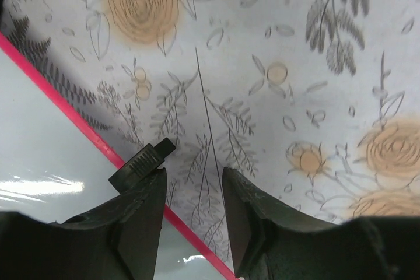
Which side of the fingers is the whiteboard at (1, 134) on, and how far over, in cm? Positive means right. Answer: -13.5
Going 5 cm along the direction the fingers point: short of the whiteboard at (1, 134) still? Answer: No
